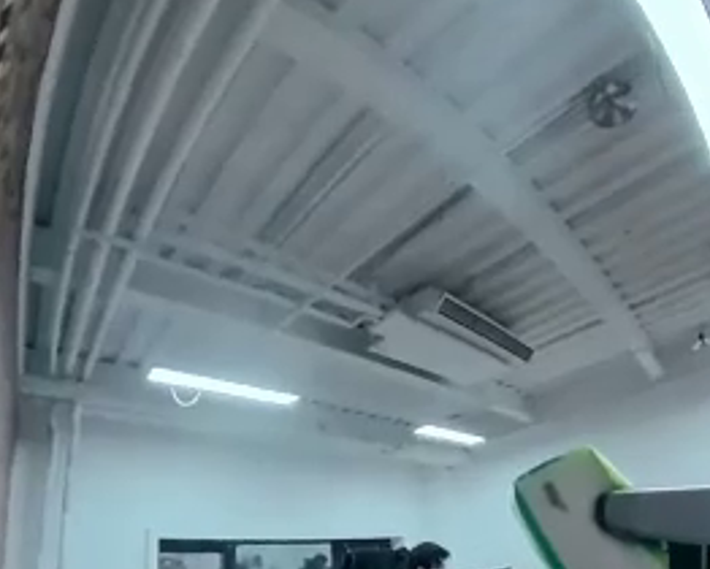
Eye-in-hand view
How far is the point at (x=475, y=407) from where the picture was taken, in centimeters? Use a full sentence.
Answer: In this image, the depth of the point at (x=475, y=407) is roughly 427.7 centimeters.
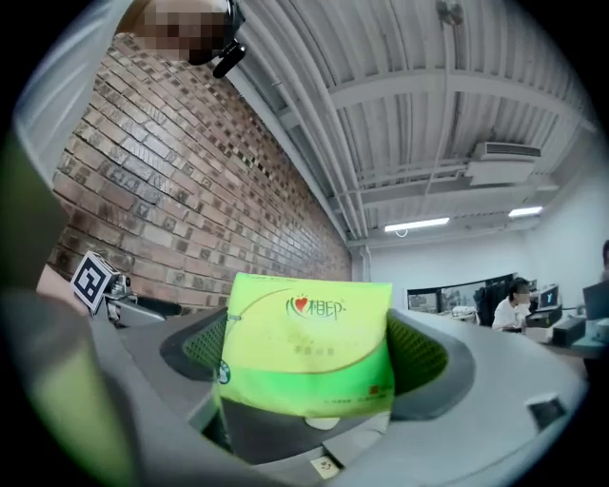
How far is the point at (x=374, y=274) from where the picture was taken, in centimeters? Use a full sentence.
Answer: In this image, the depth of the point at (x=374, y=274) is roughly 329.9 centimeters.
